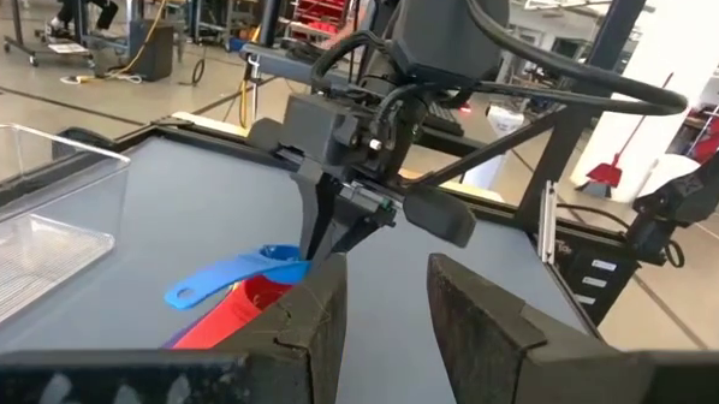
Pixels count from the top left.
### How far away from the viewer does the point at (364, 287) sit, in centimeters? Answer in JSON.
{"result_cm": 47.2}

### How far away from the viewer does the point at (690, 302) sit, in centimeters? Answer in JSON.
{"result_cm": 266.0}

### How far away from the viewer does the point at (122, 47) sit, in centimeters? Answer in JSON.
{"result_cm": 394.5}

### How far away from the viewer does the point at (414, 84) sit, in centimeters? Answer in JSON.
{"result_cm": 23.3}

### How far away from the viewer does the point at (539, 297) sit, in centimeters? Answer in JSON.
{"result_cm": 55.7}

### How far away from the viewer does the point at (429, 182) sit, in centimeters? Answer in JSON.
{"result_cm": 77.2}

